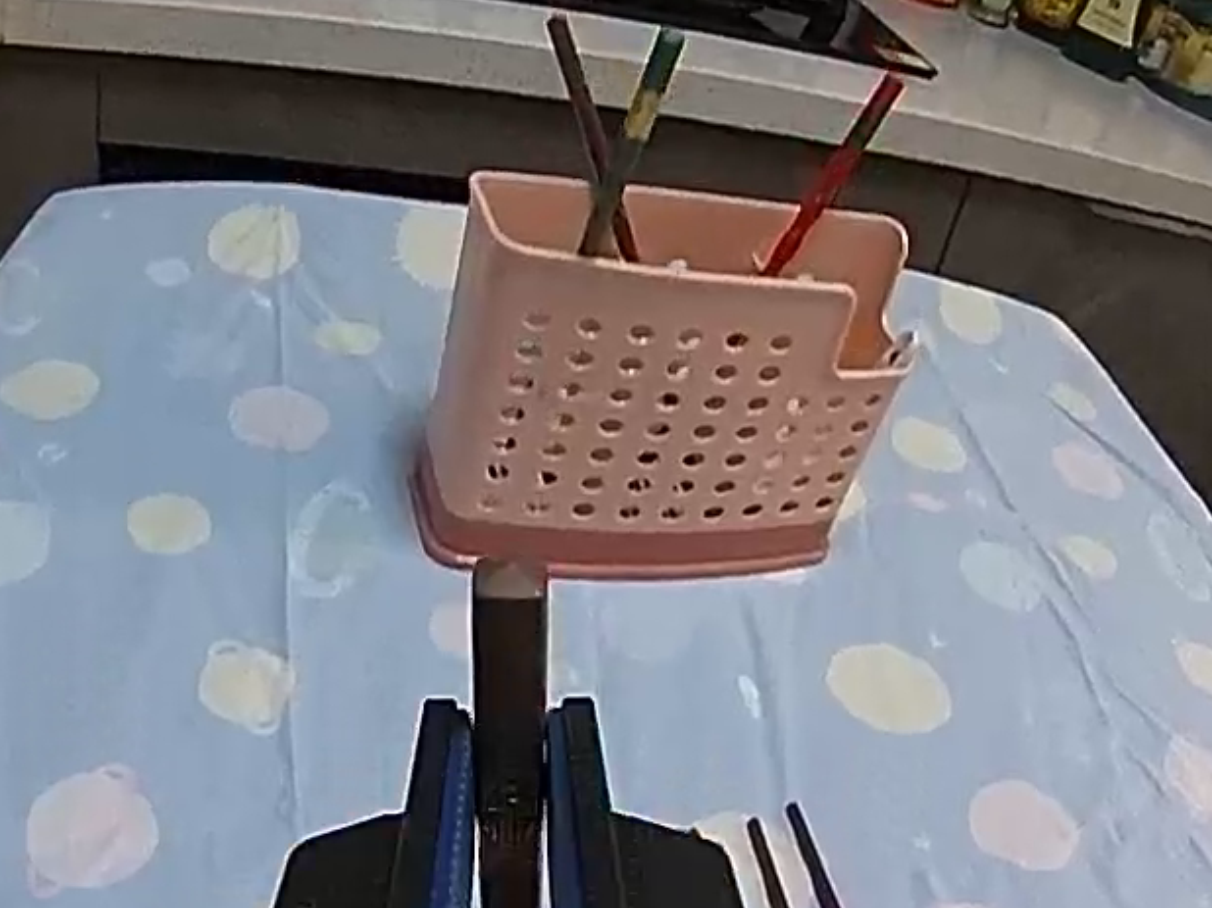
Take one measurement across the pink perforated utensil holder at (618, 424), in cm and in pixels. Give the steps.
Physical size ≈ 15.9 cm
Edges: (646, 578), (686, 193)
Apparent size = sqrt((686 - 646)^2 + (578 - 193)^2) = 387 px
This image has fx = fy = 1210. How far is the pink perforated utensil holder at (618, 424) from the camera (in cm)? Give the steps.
Distance from the camera = focal length * physical size / apparent size = 1210 * 15.9 / 387 = 49.7 cm
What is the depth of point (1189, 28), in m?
1.179
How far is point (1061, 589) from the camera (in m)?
0.545
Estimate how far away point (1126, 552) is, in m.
0.584
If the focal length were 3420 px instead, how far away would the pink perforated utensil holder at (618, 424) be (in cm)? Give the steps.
Distance from the camera = focal length * physical size / apparent size = 3420 * 15.9 / 387 = 140.5 cm
